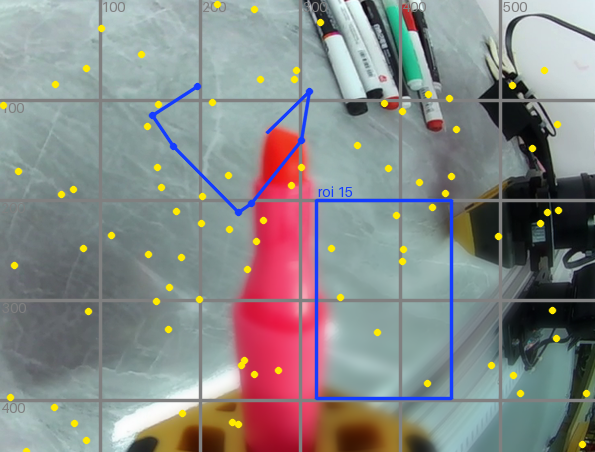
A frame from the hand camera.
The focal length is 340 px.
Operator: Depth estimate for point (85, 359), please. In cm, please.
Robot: 13.6 cm.
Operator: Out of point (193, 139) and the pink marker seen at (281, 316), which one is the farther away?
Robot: Point (193, 139).
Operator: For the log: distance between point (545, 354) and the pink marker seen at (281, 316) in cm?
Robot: 60.2 cm.
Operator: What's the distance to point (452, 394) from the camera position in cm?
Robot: 27.3 cm.
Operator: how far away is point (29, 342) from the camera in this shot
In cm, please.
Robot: 12.1 cm.
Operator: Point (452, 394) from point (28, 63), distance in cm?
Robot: 42.5 cm.
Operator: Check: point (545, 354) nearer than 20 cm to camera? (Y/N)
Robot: N.
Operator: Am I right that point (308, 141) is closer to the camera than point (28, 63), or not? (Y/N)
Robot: N.
